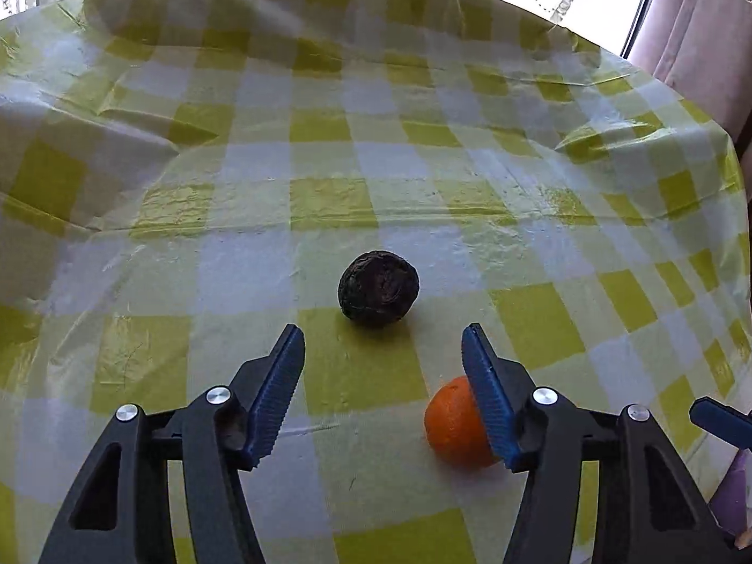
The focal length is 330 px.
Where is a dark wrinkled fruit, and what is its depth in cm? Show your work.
Position in the image: (378, 290)
Endpoints: (357, 322), (397, 255)
Span in pixels = √((397 - 357)² + (322 - 255)²) = 78 px
True span ≈ 3.8 cm
Distance = focal length × true span / span in pixels = 330 × 3.8 / 78 = 16.1 cm
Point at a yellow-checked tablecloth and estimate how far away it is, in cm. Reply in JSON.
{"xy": [330, 195], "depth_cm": 22.9}
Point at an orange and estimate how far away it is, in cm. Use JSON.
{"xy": [454, 423], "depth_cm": 11.2}
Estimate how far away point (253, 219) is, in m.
0.201
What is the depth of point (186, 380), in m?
0.126
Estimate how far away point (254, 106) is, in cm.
28.5
